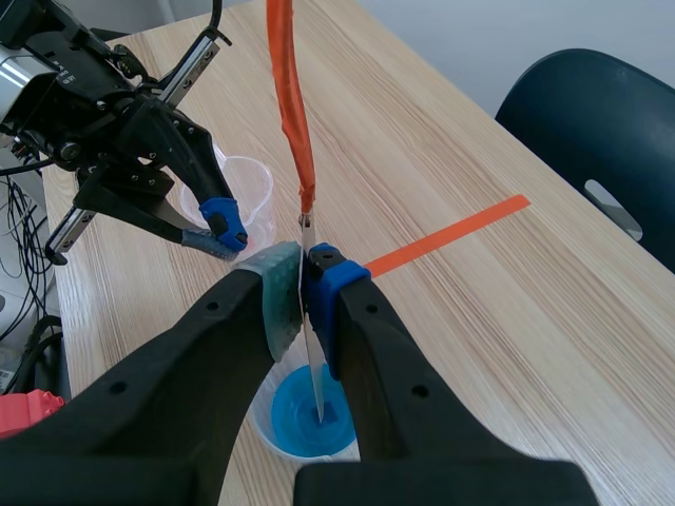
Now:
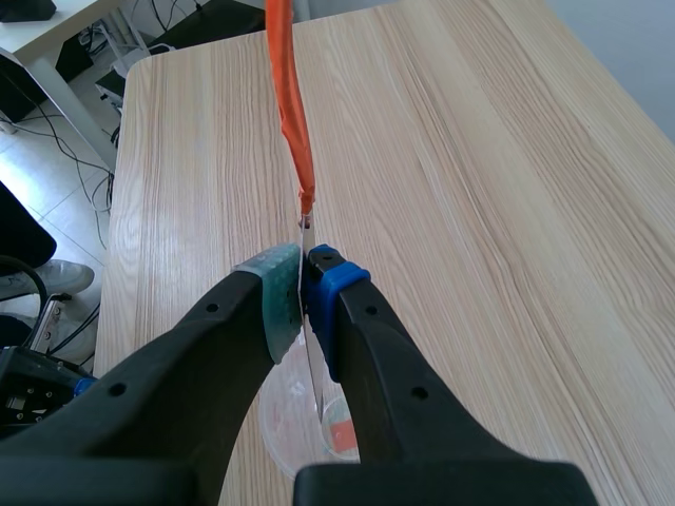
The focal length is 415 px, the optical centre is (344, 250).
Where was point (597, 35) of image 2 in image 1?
[399, 19]
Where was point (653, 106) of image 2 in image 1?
[451, 66]
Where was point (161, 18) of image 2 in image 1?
hidden
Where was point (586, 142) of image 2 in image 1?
[378, 68]
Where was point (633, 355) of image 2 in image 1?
[413, 169]
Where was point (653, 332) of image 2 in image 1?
[424, 156]
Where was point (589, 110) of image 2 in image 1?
[378, 50]
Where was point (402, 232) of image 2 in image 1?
[266, 136]
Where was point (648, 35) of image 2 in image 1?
[430, 15]
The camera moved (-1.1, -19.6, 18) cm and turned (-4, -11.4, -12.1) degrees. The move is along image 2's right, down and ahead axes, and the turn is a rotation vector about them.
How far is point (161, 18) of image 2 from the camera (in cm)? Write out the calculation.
Match in image 1: hidden, so can't triangulate
Depth ≈ 155.4 cm
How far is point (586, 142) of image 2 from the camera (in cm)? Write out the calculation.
Match in image 1: (378, 68)
Lens distortion: small
Without the rotation = (378, 68) rotated by (4, 11.4, 12.1) degrees = (510, 44)
Disparity in y = 44 − 142 = -98 px
Pixels from centre = 44 − 250 = -206 px
Depth = (focal length × move down − pixels from centre × move ahead) / disparity = (415 × (-19.6) − (-206) × 18) / (-98) = (-8134 − (-3708)) / (-98) = -4426 / (-98) = 45.2 cm
